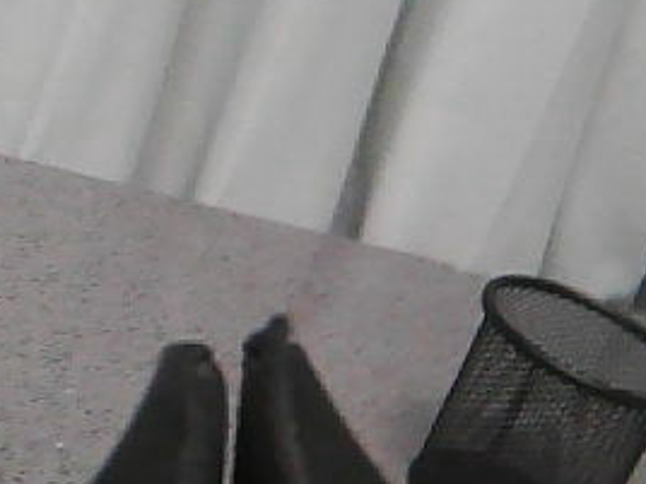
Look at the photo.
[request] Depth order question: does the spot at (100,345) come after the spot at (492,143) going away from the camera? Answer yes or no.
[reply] No
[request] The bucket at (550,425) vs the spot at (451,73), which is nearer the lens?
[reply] The bucket at (550,425)
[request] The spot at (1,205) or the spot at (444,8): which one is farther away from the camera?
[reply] The spot at (444,8)
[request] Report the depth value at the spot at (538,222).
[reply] 79.6 centimetres
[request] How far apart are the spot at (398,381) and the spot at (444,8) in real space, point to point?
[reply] 23.5 centimetres
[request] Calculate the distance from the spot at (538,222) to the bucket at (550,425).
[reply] 32.3 centimetres
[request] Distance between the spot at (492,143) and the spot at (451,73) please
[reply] 5.3 centimetres
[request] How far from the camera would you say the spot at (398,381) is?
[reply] 62.3 centimetres
